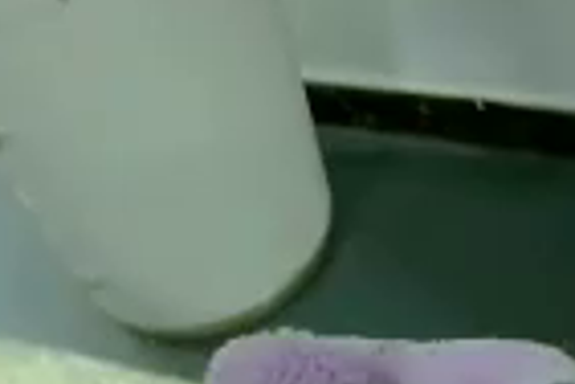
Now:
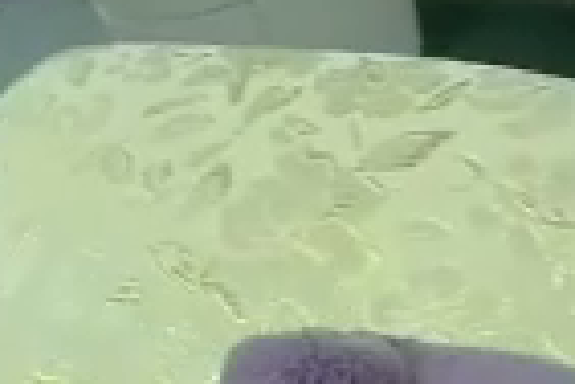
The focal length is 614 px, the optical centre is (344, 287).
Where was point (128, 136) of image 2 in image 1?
out of view
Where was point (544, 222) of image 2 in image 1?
out of view
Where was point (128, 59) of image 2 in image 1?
[38, 381]
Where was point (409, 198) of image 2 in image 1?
out of view
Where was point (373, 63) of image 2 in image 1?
out of view
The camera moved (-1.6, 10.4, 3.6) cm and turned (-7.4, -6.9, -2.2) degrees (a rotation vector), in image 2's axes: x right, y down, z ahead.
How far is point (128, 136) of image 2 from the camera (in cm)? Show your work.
Match in image 1: out of view, so can't triangulate
Estimated depth ≈ 22.0 cm
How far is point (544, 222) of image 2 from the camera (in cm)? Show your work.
Match in image 1: out of view, so can't triangulate
Estimated depth ≈ 15.9 cm
